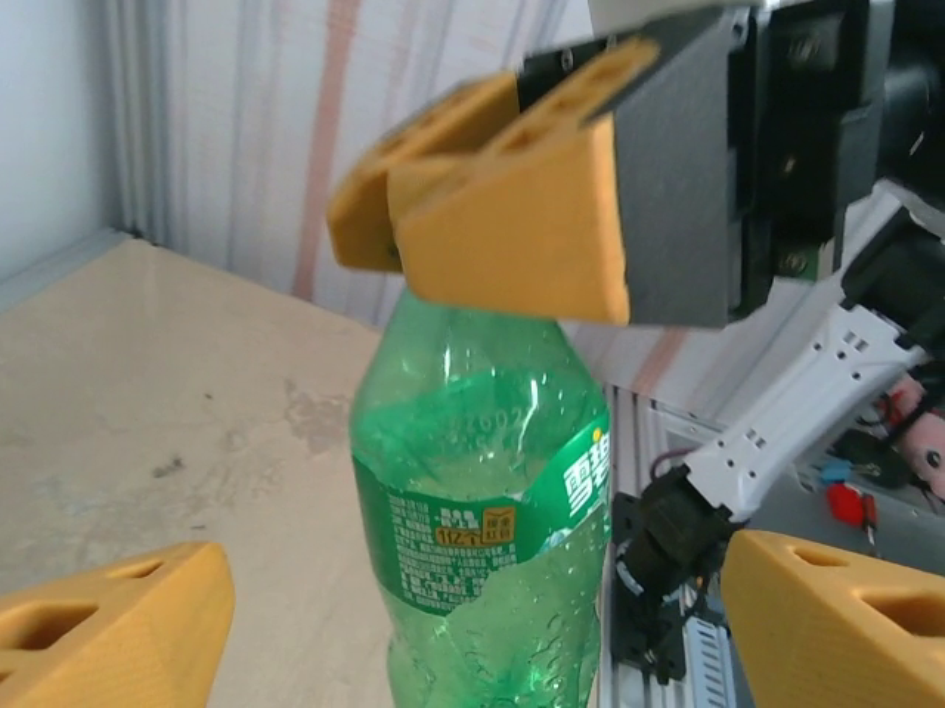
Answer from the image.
<question>Using the camera's axis convention (x right, y up, z backward), give the vector in cm that goes from the gripper's fingertips to the green plastic bottle.</question>
<answer>[0.2, 1.9, -2.7]</answer>
<question>Could you estimate how far the green lime label is from the gripper's fingertips in each direction? Please give signed x, y, z in cm, where the axes are x right, y up, z backward.</question>
<answer>[-0.8, -0.8, -2.8]</answer>
